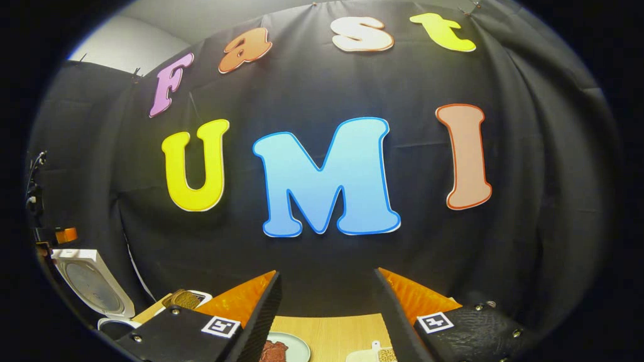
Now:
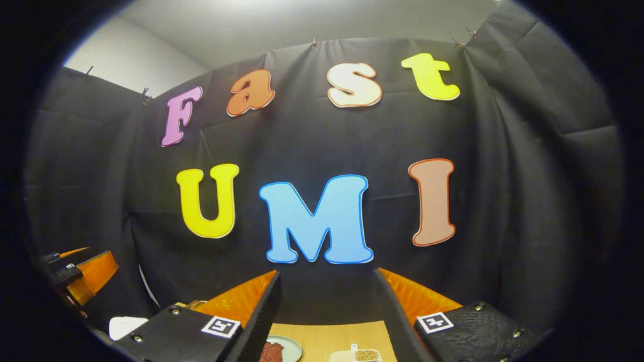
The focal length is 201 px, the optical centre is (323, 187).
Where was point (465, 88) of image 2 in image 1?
[480, 45]
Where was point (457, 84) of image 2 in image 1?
[471, 40]
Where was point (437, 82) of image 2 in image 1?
[451, 36]
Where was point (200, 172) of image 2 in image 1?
[186, 134]
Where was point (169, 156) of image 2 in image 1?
[156, 126]
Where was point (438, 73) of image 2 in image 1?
[450, 29]
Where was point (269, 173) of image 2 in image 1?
[265, 125]
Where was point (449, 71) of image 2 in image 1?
[460, 29]
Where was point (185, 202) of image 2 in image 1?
[170, 171]
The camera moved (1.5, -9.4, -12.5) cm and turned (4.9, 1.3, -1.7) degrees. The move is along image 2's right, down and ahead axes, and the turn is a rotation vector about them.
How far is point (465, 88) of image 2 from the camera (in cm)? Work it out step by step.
In image 1: (480, 45)
Lens distortion: too large to triangulate
Depth ≈ 53.6 cm
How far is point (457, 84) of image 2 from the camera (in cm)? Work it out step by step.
In image 1: (471, 40)
Lens distortion: too large to triangulate
Depth ≈ 54.8 cm
